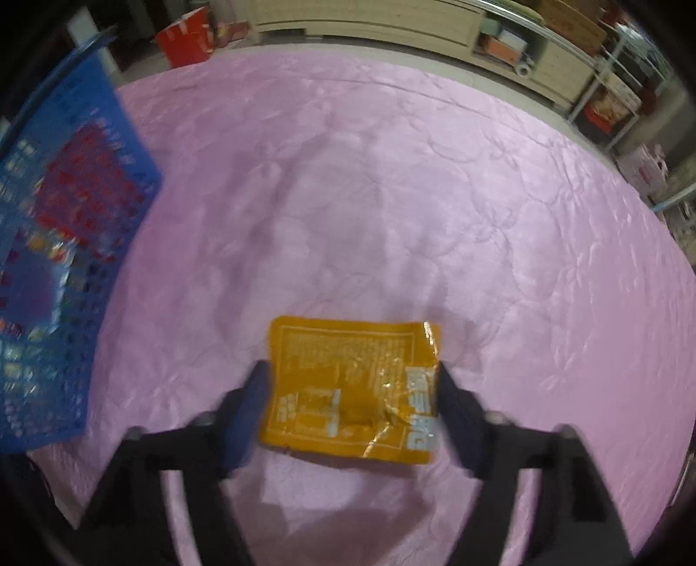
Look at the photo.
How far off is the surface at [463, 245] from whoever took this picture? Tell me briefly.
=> Roughly 131 mm from the viewpoint.
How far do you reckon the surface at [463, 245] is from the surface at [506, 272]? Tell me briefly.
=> About 29 mm apart.
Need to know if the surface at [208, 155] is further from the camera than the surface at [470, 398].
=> Yes.
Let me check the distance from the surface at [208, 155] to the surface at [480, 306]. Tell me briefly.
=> That's roughly 193 mm.
